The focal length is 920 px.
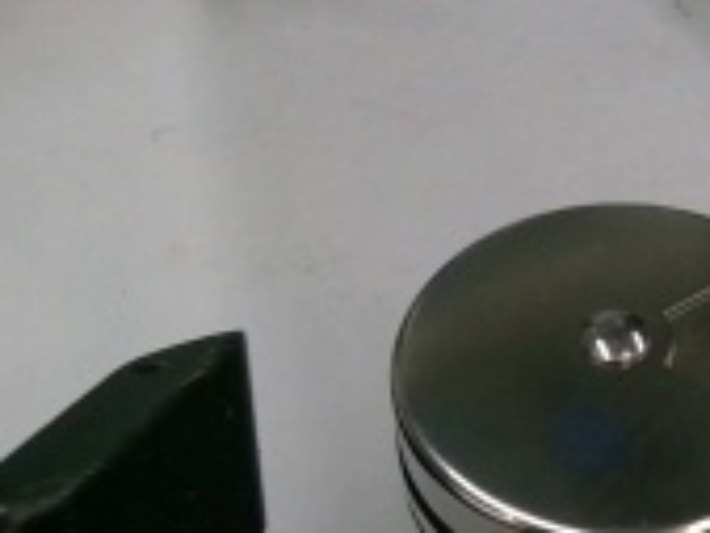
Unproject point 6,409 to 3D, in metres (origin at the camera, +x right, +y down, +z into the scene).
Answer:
(-0.070, 0.030, 0.207)

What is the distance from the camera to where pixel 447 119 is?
10.12 inches

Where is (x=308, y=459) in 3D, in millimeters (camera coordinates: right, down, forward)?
(-8, 37, 178)

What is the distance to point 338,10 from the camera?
1.055ft

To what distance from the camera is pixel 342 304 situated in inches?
8.25

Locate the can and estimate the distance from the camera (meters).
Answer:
(619,493), 0.067 meters

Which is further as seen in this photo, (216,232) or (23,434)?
(216,232)

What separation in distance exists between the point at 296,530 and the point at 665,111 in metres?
0.150

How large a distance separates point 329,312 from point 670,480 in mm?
144

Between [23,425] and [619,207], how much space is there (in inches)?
5.87

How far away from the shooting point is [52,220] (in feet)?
0.844

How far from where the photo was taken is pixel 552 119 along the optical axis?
0.812 feet

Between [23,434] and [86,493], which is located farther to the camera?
[23,434]

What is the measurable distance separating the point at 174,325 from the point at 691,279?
0.152m

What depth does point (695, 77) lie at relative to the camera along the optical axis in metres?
0.251

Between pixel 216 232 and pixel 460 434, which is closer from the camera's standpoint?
pixel 460 434

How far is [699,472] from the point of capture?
0.067m

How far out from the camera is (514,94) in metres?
0.261
